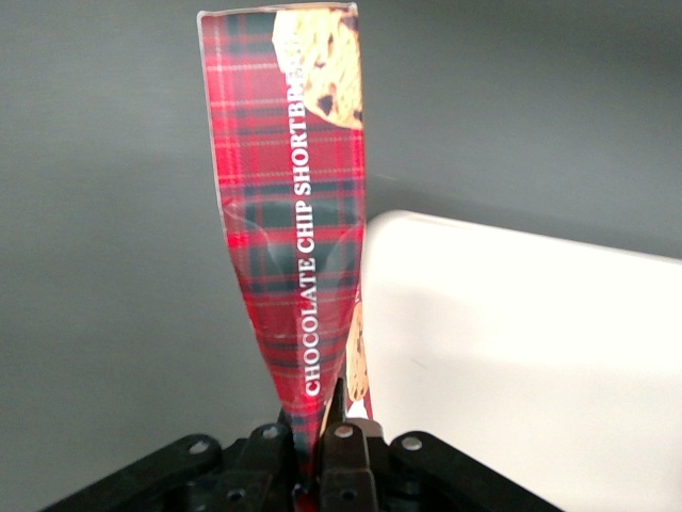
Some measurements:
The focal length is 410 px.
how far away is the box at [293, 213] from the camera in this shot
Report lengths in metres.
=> 0.115 metres
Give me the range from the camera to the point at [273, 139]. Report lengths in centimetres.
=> 11.2 centimetres
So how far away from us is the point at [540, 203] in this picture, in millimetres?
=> 341 millimetres
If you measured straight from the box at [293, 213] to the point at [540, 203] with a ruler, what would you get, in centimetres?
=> 28.9 centimetres
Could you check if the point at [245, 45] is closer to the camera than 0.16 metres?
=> yes
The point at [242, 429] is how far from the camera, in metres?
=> 0.349 metres
